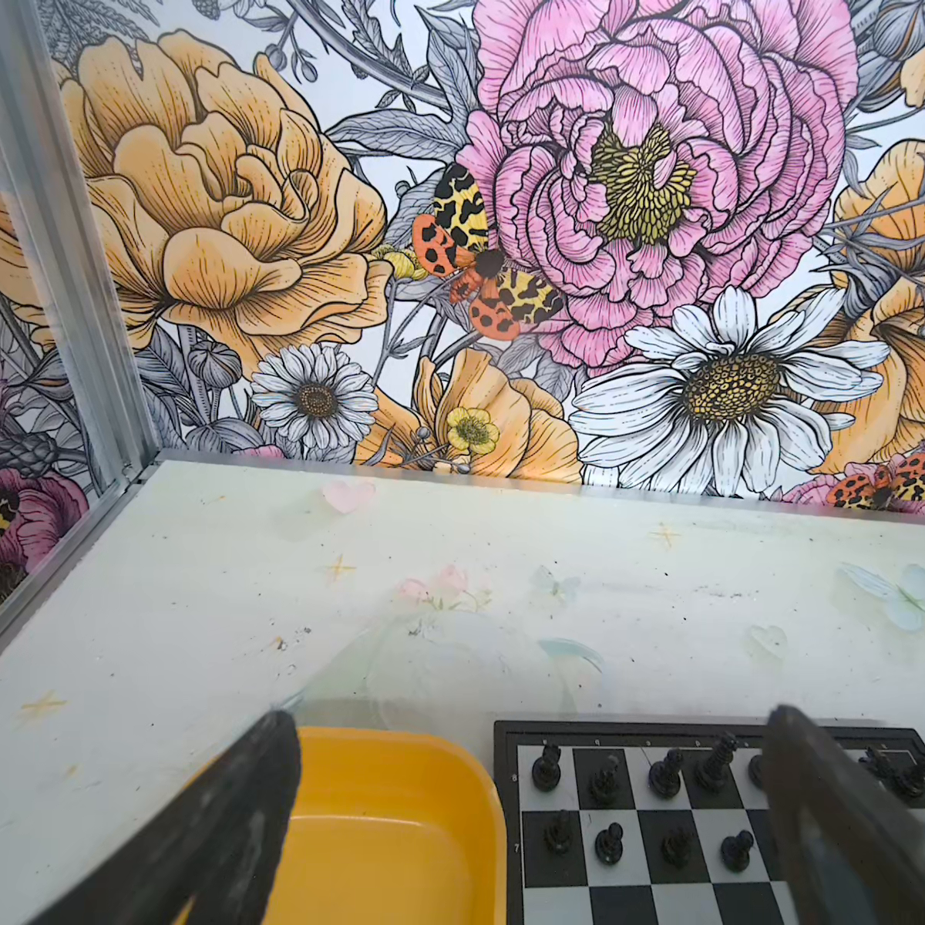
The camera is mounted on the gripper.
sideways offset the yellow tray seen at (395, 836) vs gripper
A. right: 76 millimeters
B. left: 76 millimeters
B. left: 76 millimeters
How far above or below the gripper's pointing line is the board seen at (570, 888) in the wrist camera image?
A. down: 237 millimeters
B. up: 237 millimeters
A. down: 237 millimeters
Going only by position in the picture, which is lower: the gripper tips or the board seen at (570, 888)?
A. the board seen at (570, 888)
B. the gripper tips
A. the board seen at (570, 888)
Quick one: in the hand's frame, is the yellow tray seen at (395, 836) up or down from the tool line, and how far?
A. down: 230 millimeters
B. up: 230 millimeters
A. down: 230 millimeters
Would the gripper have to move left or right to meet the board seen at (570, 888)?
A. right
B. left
A. right
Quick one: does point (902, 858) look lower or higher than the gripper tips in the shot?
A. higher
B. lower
B. lower
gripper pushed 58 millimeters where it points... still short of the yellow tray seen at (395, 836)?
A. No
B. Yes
B. Yes
